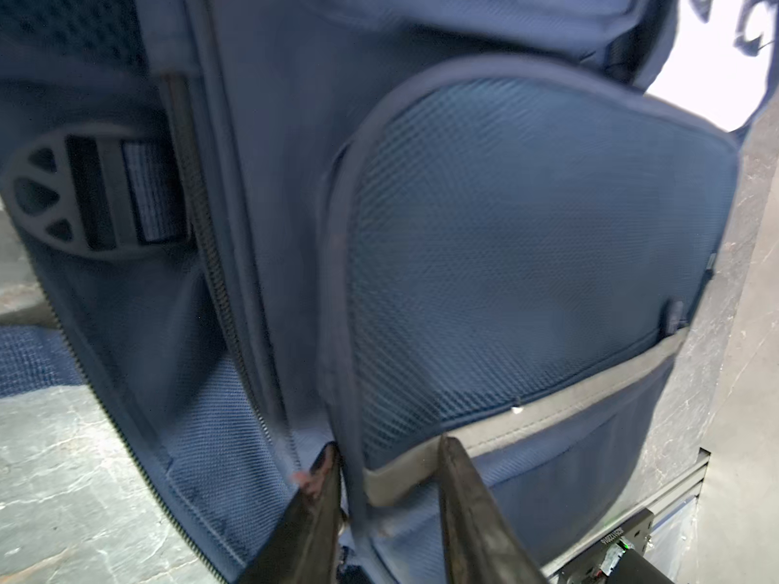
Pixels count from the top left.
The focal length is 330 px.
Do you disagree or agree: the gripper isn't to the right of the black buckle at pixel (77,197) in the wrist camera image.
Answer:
Disagree
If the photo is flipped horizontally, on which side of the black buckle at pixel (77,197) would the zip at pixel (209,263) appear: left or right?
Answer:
Left
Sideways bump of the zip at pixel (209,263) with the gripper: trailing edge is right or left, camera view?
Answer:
Right
